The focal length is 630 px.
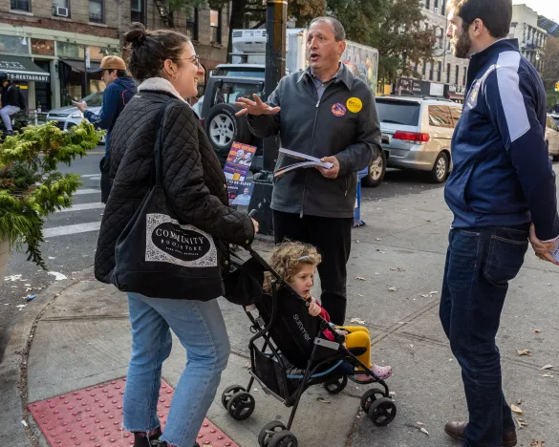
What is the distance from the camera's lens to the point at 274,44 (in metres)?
6.79

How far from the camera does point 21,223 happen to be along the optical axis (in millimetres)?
3815

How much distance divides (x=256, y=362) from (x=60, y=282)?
120 inches

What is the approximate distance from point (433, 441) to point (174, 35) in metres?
2.29

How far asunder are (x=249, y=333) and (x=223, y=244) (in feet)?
6.55

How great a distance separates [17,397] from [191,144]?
79.2 inches

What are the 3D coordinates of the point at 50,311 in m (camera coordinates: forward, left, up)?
(4.91, 1.77, -0.68)

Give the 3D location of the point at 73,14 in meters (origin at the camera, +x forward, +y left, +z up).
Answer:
(28.28, 9.07, 9.18)

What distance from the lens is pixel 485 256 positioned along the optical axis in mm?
2643

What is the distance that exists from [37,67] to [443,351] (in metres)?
26.3

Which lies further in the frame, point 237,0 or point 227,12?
point 227,12

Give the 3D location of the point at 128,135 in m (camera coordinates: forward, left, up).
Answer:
(2.44, 0.58, 0.34)

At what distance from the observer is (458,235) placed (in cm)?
278

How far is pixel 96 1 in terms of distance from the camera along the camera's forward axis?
2934 cm

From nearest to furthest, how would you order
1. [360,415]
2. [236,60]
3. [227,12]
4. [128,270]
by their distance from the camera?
[128,270] → [360,415] → [236,60] → [227,12]

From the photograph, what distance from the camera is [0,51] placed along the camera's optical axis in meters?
26.1

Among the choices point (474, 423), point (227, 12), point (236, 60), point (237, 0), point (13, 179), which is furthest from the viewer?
point (227, 12)

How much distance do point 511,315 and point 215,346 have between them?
3.26 meters

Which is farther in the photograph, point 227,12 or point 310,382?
point 227,12

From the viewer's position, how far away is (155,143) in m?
2.38

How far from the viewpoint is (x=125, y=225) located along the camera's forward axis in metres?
2.44

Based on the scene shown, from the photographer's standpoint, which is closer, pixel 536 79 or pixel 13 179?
pixel 536 79

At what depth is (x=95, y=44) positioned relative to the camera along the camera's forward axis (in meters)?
29.2
